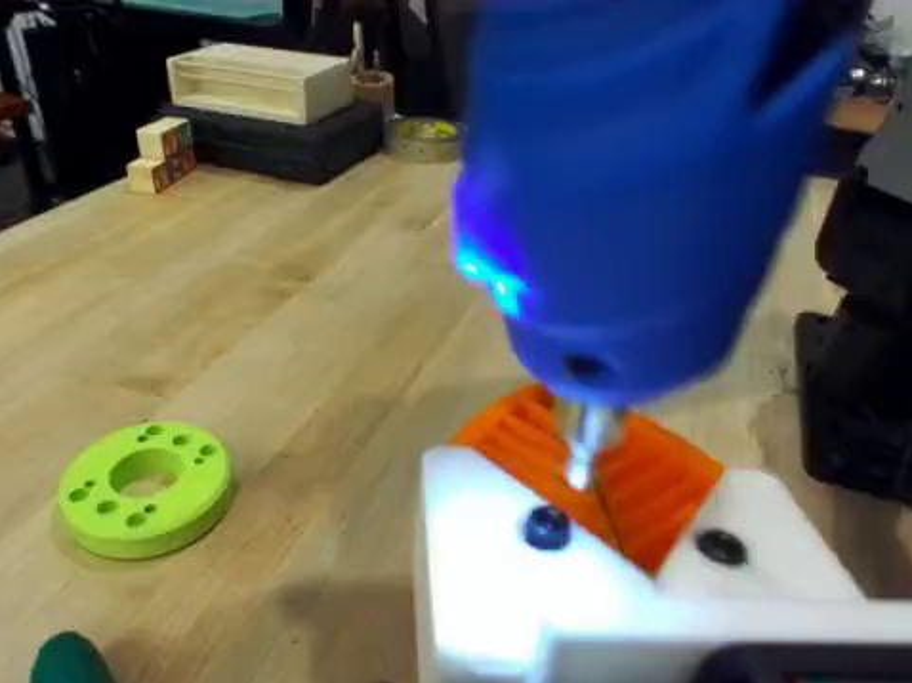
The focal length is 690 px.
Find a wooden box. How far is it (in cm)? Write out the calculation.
Position in the image: (269, 84)
Opposite edges: (169, 72), (352, 95)
Apparent span = sqrt((352 - 169)^2 + (95 - 72)^2) = 184 px
True span ≈ 21.8 cm
Distance = focal length * true span / apparent span = 690 * 21.8 / 184 = 81.8 cm
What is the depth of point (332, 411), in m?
0.450
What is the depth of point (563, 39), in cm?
7.2
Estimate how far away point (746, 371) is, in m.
0.499
